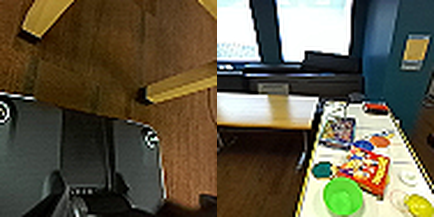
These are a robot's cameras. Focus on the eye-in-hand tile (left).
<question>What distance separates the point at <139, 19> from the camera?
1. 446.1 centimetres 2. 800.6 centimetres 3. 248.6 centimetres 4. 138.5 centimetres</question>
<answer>4</answer>
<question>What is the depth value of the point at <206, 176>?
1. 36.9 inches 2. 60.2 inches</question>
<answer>2</answer>
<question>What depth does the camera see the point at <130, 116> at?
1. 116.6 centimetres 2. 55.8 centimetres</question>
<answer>1</answer>
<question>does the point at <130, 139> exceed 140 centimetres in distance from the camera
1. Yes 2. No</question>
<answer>2</answer>
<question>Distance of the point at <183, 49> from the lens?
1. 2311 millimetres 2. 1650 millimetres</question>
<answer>2</answer>
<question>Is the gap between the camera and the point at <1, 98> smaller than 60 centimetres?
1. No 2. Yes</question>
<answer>2</answer>
